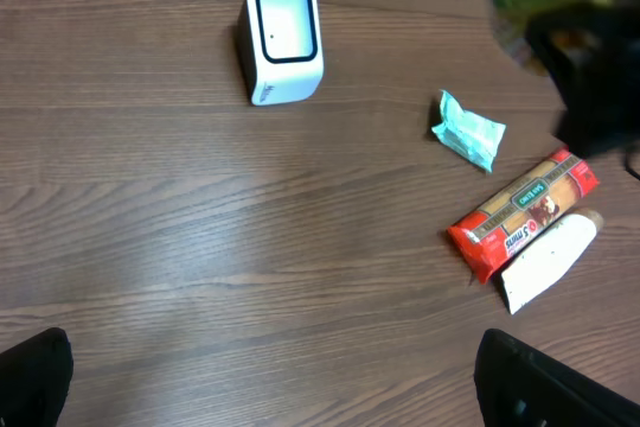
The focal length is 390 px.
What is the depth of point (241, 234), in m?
0.461
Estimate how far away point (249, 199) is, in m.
0.473
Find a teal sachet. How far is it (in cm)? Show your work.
Position in the image: (468, 128)
Edges: (454, 151), (476, 114)
Apparent size = √((476 − 454)² + (151 − 114)²) = 43 px
True size ≈ 6.6 cm
Distance = focal length × true size / apparent size = 390 × 6.6 / 43 = 59.9 cm
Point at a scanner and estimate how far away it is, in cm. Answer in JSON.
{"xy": [283, 50], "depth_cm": 44.9}
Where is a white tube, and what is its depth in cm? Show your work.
Position in the image: (550, 256)
Edges: (535, 240), (564, 274)
Apparent size = √((564 − 535)² + (274 − 240)²) = 45 px
True size ≈ 6.6 cm
Distance = focal length × true size / apparent size = 390 × 6.6 / 45 = 57.2 cm
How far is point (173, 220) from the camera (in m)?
0.441
